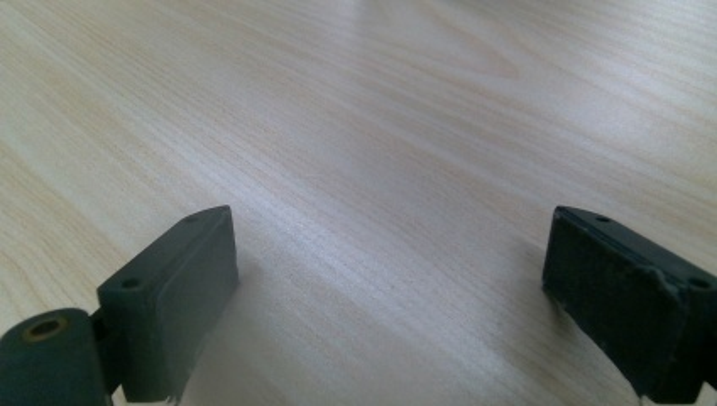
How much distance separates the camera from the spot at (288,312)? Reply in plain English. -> 9.8 cm or so.
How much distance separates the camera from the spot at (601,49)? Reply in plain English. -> 14.5 cm or so.
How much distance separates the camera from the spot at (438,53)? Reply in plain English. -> 14.4 cm or so.
